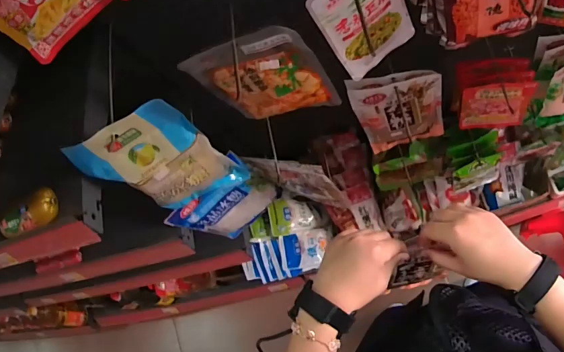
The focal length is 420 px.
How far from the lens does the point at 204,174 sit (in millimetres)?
517

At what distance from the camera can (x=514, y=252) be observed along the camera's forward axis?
0.347 meters

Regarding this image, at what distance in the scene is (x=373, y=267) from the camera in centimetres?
38.9

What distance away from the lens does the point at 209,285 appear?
49.41 inches

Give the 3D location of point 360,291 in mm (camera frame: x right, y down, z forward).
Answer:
(72, 113, 387)

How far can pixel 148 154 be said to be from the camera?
46.1 cm

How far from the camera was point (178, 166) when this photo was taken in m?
0.490

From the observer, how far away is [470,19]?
1.366 ft

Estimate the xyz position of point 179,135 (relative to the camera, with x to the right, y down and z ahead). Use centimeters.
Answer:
(-11.6, -4.3, 45.1)

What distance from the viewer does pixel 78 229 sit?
0.486 metres

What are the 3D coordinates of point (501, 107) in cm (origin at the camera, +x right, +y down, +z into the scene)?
(35.0, -11.0, 59.3)

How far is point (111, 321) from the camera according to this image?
1515 millimetres
